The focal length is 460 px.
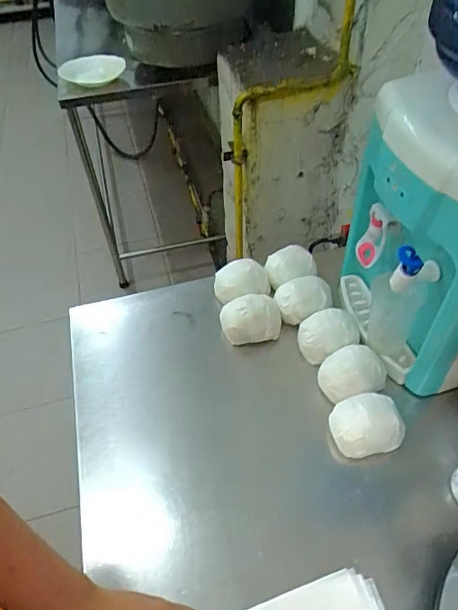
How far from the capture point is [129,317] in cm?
79.8

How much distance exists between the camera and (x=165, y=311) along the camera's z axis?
801 mm

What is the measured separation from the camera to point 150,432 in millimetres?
669

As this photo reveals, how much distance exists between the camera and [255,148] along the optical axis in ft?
3.84

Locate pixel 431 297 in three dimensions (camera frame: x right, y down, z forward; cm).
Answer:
(27.0, -1.0, 60.9)

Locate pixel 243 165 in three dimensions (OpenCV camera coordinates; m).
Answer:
(0.038, -0.375, 1.223)

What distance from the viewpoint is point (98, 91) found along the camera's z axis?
4.369 ft

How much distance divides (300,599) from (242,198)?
3.365ft

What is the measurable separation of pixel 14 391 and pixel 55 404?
0.649ft

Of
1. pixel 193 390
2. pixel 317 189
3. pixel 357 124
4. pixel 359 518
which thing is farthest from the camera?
pixel 317 189

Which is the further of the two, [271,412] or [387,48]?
[387,48]

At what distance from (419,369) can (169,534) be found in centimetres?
40.3

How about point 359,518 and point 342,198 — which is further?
point 342,198

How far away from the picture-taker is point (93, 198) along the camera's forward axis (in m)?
2.27

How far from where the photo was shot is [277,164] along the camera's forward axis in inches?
48.14

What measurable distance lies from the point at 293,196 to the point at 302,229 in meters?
0.14

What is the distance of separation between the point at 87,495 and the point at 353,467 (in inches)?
14.09

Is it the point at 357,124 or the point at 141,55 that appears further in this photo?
the point at 141,55

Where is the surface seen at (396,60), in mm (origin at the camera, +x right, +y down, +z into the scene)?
(366, -534, 996)

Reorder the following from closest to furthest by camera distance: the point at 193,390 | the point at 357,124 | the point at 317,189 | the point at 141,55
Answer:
1. the point at 193,390
2. the point at 357,124
3. the point at 317,189
4. the point at 141,55

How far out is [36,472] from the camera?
5.426 ft

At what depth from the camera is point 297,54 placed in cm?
113.8

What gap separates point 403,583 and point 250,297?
0.43 meters
